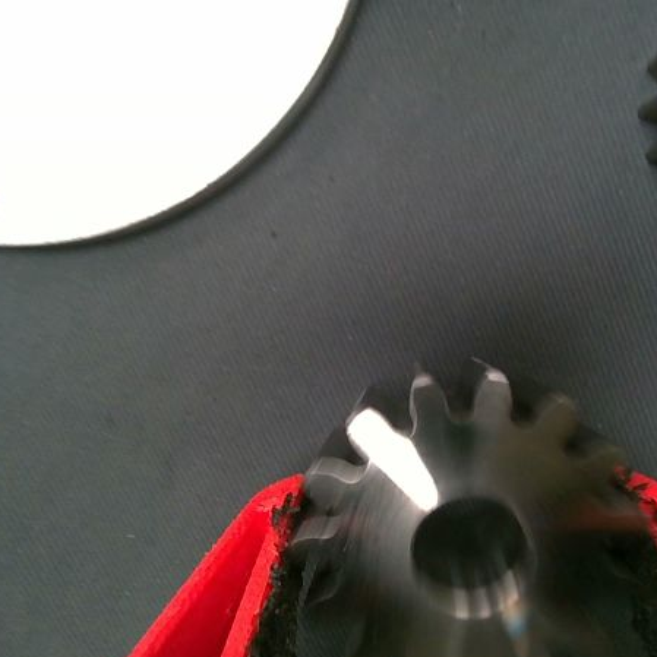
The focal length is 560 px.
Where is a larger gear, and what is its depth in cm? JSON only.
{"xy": [401, 534], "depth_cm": 7.6}
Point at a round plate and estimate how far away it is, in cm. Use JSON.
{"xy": [89, 116], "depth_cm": 9.5}
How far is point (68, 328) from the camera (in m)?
0.106
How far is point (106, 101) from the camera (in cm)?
9.5
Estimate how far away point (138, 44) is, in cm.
9.3
